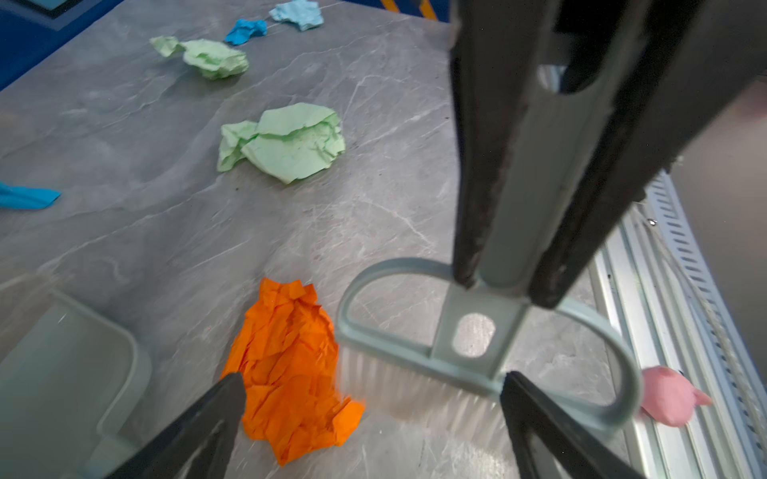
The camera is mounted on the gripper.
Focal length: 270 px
In a left-right mirrored copy of this photo, which side shows the dustpan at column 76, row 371, right or left?
Right.
If this image is rotated 90 degrees counterclockwise, would the dustpan end up below or above the gripper?
Below.
